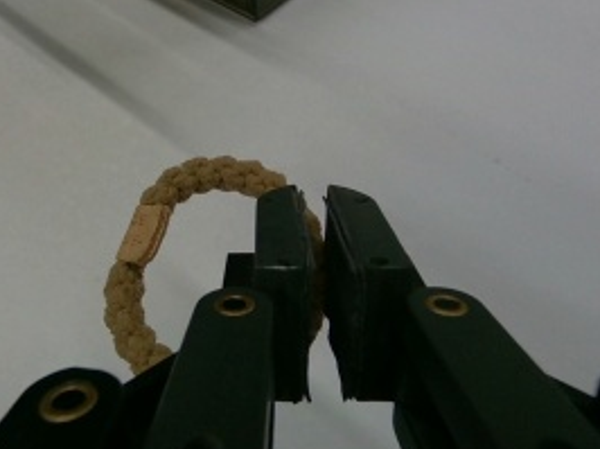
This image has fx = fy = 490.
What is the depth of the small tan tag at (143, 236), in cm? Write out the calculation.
Physical size ≈ 1.4 cm
Endpoints: (132, 263), (156, 207)
Size in the image = √((156 - 132)² + (263 - 207)²) = 61 px
Depth = focal length · physical size / size in the image = 490 · 1.4 / 61 = 11.2 cm
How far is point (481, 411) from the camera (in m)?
0.05
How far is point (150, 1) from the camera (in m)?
0.30
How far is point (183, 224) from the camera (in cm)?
21.1
